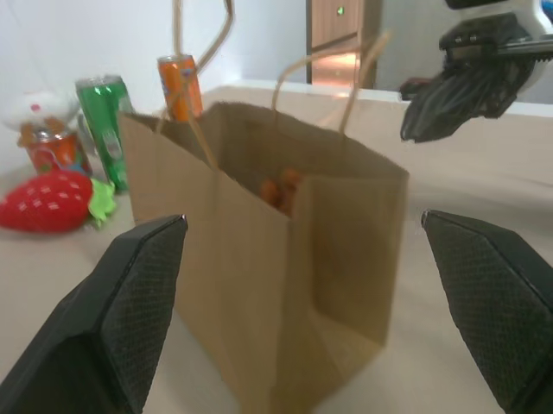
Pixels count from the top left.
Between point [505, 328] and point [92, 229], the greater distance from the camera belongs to point [92, 229].
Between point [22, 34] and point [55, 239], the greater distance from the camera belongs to point [22, 34].
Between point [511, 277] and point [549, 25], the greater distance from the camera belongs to point [549, 25].
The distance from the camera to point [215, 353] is 23.1 cm.
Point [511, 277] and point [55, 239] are 42.8 cm apart.
